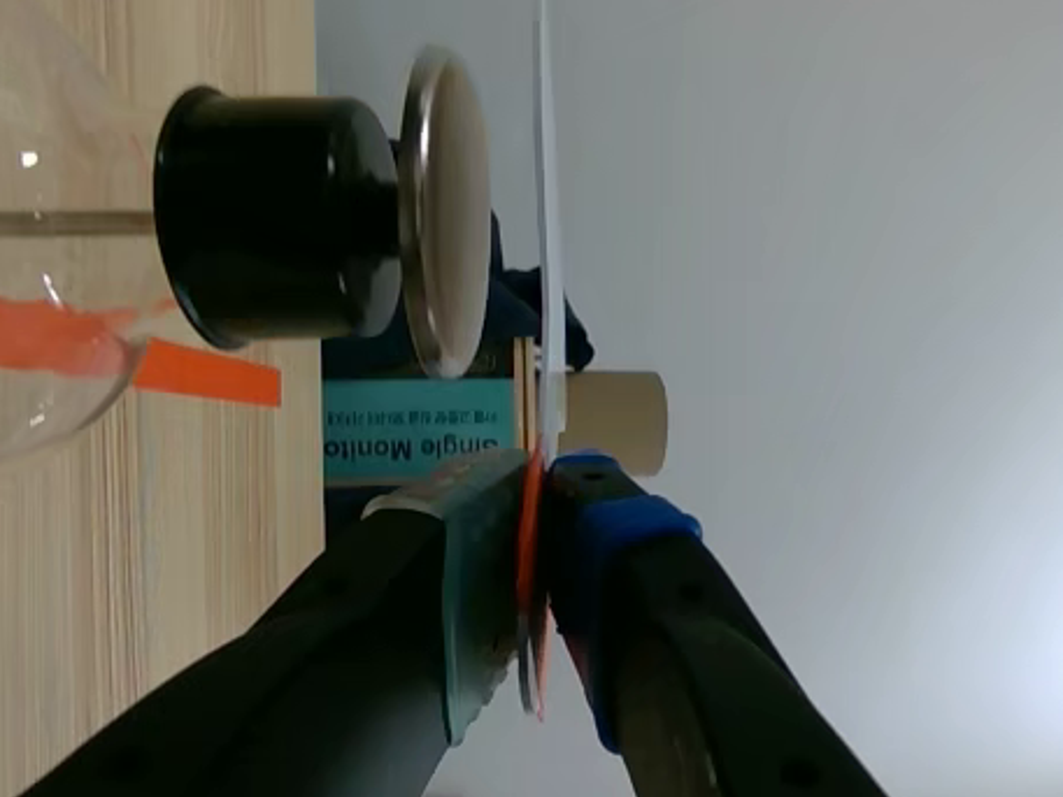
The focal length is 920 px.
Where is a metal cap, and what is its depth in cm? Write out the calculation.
Position in the image: (443, 135)
Endpoints: (444, 52), (444, 377)
Apparent span = 377 − 52 = 325 px
Physical span ≈ 4.7 cm
Distance from the camera = focal length × physical span ÷ apparent span = 920 × 4.7 ÷ 325 = 13.3 cm
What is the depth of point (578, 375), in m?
0.660
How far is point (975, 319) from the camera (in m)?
1.120
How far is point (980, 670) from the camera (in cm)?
166.7
